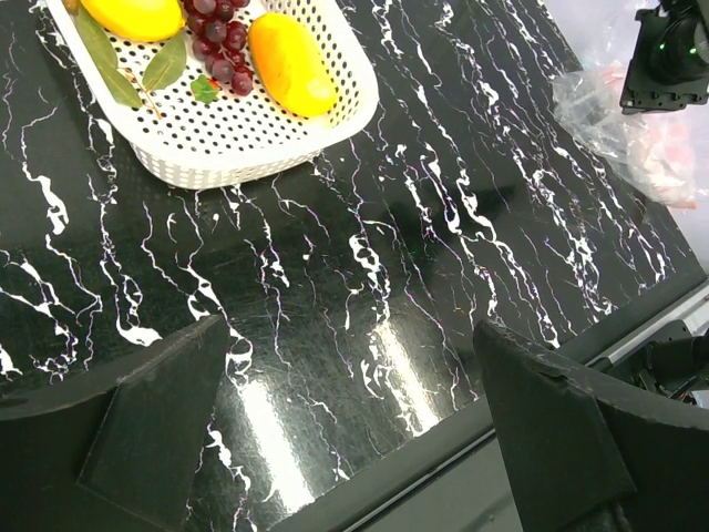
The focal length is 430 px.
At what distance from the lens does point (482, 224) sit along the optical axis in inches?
20.63

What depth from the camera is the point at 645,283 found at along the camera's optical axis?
61.5 centimetres

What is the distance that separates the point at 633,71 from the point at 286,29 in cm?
36.0

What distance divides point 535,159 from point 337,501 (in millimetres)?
508

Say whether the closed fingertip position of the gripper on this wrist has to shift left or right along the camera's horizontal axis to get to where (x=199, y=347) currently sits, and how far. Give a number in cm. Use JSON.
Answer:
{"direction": "left", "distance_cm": 4.2}

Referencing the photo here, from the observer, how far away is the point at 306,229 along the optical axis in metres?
0.43

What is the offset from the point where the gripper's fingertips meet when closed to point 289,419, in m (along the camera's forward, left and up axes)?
(0.212, 0.054, -0.106)

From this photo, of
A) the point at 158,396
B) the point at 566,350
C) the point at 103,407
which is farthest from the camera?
the point at 566,350

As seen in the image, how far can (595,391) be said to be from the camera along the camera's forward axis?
0.268 ft

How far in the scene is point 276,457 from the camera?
13.67 inches

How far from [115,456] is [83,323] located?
0.29 meters

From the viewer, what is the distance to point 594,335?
54.2 cm

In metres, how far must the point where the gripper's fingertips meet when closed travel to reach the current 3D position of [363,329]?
0.27

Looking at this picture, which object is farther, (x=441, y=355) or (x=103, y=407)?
(x=441, y=355)

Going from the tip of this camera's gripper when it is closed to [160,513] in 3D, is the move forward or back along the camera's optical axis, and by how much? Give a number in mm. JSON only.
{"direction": "back", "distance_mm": 51}

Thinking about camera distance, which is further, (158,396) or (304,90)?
(304,90)

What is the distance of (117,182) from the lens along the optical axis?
0.37 metres

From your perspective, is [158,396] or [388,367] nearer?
[158,396]

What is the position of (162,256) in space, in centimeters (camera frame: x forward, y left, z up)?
(36.3, 16.4, 1.1)

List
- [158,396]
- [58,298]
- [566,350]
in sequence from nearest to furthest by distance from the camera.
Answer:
[158,396] < [58,298] < [566,350]

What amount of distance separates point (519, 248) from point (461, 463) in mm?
266

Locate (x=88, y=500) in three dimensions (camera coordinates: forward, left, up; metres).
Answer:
(0.072, 0.045, -0.039)

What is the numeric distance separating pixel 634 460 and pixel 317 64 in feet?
1.42

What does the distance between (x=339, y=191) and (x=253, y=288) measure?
0.14 meters

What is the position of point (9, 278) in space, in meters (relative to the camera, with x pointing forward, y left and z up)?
(0.315, 0.256, -0.006)

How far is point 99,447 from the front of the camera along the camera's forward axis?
7.5 centimetres

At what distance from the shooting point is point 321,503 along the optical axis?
35.0 cm
